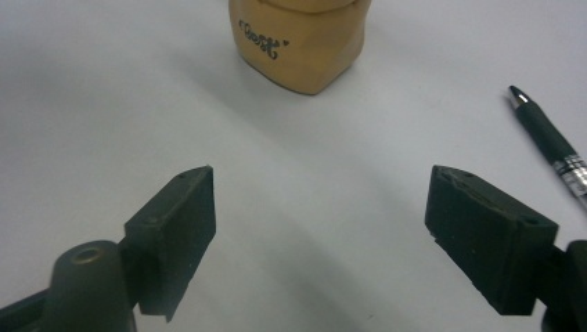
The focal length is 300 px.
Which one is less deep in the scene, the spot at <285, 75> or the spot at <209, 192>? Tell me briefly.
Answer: It's the spot at <209, 192>.
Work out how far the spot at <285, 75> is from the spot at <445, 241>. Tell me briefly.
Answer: I'd say 126 millimeters.
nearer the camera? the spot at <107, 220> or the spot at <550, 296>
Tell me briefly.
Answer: The spot at <550, 296>.
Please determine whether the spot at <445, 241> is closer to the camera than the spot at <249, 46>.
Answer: yes
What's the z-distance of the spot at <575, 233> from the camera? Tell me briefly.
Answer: Its depth is about 148 millimeters.
